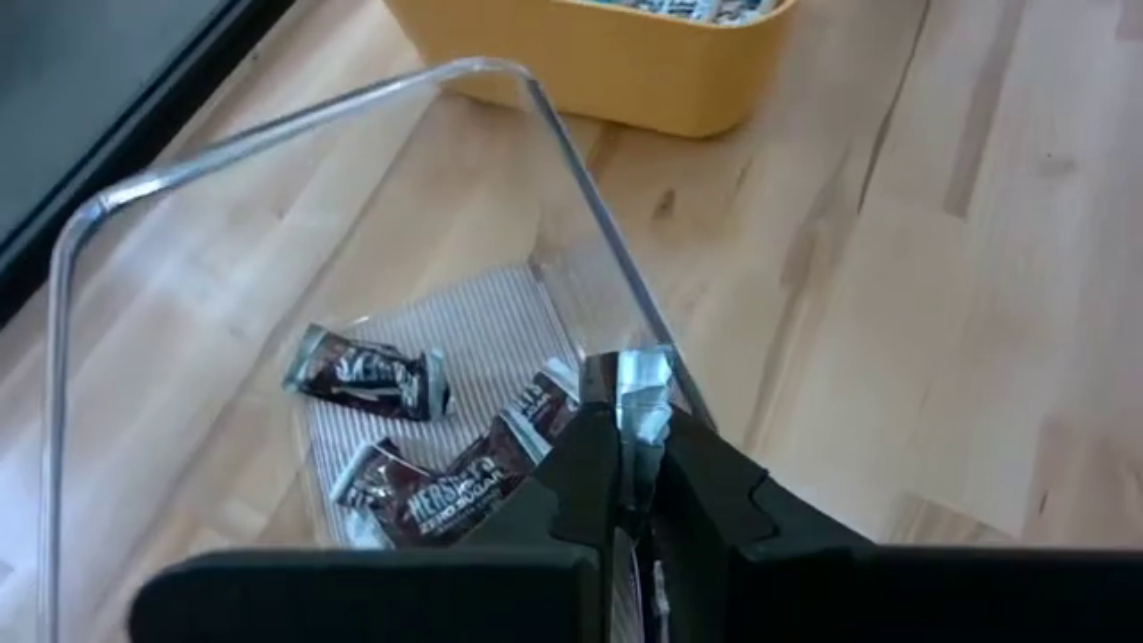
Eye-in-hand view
(1) Is the dark candy bar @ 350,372 too wide to fit between gripper fingers opened all the way to 10 millimetres? Yes or no?
Solution: yes
(2) In the picture, does the path from the dark candy bar to the orange bin @ 636,68 go down or up?
Solution: up
(3) Moving the dark candy bar horizontally to reach the orange bin @ 636,68: right or left?
Solution: right
